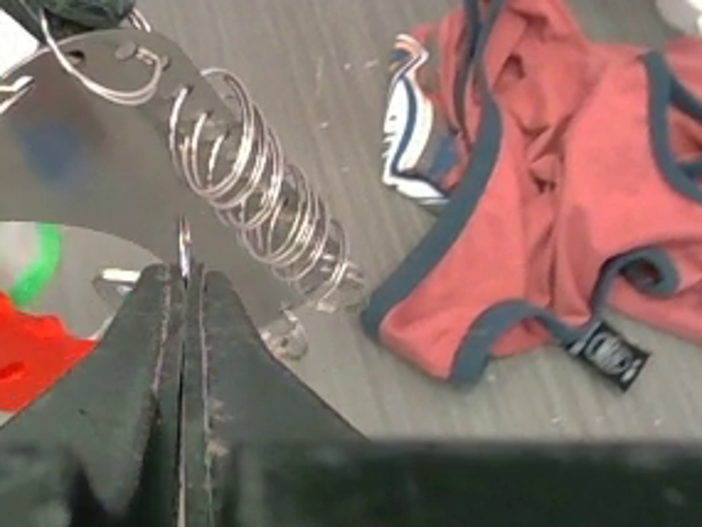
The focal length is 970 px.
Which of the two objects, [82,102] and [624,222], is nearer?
[82,102]

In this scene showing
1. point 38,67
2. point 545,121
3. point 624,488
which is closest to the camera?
point 624,488

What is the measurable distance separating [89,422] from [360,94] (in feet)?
1.969

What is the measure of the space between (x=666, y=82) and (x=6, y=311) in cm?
56.4

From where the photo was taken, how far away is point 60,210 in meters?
0.163

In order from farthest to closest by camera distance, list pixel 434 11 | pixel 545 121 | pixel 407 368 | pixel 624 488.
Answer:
pixel 434 11, pixel 545 121, pixel 407 368, pixel 624 488

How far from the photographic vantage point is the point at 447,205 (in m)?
0.608

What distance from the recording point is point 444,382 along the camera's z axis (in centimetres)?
58.6

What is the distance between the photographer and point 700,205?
25.00 inches

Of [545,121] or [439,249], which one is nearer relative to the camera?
[439,249]

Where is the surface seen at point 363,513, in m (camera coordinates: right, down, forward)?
(0.000, 0.008, 0.034)

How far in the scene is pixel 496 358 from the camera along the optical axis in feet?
1.971

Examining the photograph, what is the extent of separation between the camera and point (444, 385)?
1.919ft

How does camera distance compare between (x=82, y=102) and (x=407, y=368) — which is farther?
(x=407, y=368)

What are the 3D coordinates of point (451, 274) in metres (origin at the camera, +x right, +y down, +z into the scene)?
(0.058, 0.005, 0.595)

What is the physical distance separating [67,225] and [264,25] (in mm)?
534

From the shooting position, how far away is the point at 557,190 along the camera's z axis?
0.613 meters

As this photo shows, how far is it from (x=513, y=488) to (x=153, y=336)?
0.260ft

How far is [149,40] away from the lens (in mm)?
152

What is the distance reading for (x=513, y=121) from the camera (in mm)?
635

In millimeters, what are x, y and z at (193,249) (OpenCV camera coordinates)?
(-29, -2, 174)

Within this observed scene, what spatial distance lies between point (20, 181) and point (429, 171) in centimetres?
48.4

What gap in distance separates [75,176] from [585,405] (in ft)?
1.600
